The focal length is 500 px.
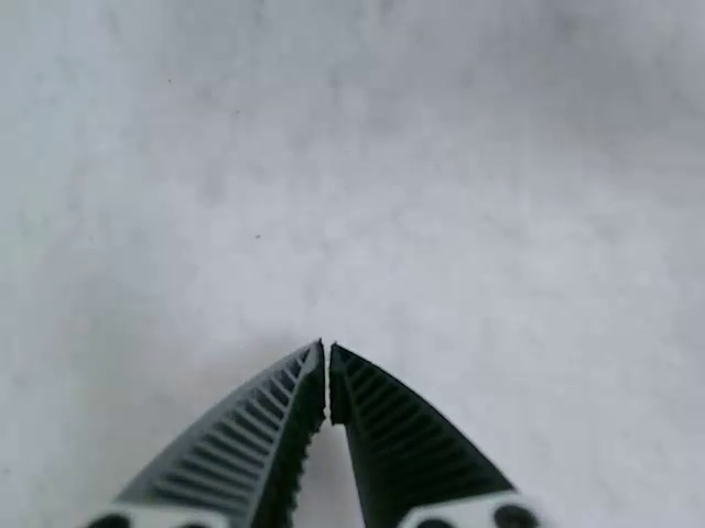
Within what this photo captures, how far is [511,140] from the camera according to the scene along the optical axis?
13.9 centimetres

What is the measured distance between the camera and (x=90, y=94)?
6.83 inches

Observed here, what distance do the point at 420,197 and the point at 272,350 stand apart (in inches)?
2.42

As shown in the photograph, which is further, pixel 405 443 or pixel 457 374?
pixel 457 374

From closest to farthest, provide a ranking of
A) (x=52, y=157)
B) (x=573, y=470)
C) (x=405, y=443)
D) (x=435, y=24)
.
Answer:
(x=405, y=443), (x=573, y=470), (x=435, y=24), (x=52, y=157)

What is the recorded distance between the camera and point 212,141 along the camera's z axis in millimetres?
160

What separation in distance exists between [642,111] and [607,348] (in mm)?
63

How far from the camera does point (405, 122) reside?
14.6cm

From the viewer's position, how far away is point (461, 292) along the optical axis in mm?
136

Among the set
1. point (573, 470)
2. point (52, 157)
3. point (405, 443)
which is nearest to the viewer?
point (405, 443)

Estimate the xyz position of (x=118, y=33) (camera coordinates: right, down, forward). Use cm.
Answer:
(-8.2, -8.1, 17.5)

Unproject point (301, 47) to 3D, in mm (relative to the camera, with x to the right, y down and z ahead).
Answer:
(-16, -69, 158)

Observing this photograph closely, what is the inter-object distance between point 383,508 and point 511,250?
7.8cm

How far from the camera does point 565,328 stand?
0.129m

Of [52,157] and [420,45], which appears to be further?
[52,157]

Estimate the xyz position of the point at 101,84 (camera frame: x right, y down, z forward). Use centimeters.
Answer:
(-8.7, -6.3, 17.3)

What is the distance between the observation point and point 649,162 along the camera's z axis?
5.12 inches

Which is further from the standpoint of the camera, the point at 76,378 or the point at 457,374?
the point at 76,378

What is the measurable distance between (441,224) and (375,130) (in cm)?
3.5

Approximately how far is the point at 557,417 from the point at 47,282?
0.161 meters

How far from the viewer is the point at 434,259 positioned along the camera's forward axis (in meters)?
0.138

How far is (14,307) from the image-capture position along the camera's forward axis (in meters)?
0.167

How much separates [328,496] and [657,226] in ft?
0.367
